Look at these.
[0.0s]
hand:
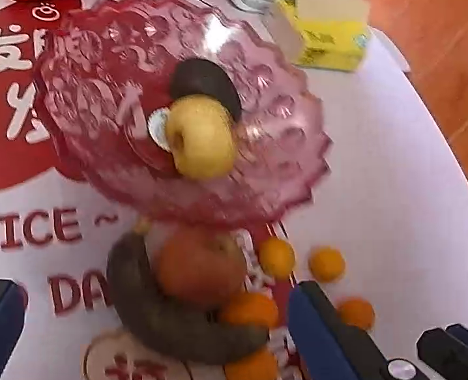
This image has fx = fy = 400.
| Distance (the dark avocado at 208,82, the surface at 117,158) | 0.11 m. |
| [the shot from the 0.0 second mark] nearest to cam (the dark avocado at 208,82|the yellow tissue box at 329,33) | The dark avocado. |
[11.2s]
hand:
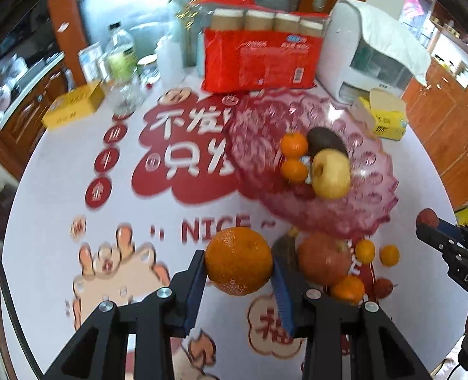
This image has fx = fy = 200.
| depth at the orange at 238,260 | 0.10 m. |
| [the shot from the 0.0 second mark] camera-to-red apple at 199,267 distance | 0.28 m. |
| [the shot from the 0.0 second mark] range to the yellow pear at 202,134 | 0.33 m. |
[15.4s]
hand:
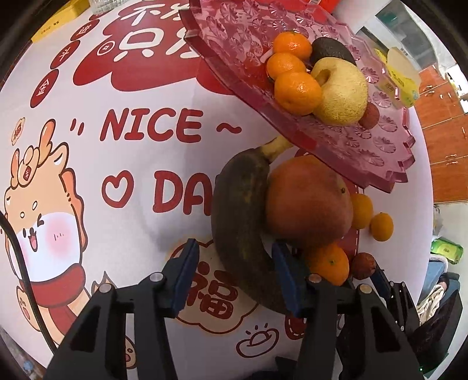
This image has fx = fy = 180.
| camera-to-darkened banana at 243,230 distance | 0.11 m. |
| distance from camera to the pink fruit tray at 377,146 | 0.14 m. |
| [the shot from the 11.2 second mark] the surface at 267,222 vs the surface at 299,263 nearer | The surface at 299,263. |
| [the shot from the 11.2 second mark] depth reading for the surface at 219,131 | 0.35 m. |
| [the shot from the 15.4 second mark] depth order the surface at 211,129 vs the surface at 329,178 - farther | The surface at 211,129. |
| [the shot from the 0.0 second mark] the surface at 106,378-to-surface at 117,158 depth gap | 0.08 m. |
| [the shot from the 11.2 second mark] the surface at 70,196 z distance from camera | 0.27 m. |
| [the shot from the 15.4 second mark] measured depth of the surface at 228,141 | 0.14 m. |
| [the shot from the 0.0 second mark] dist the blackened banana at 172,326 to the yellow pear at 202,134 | 0.15 m. |
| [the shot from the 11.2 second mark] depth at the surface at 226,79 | 0.37 m. |
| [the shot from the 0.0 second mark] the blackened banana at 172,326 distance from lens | 0.26 m. |
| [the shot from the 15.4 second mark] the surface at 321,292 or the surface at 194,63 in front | The surface at 321,292. |
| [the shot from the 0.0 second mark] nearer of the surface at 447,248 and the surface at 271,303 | The surface at 271,303. |
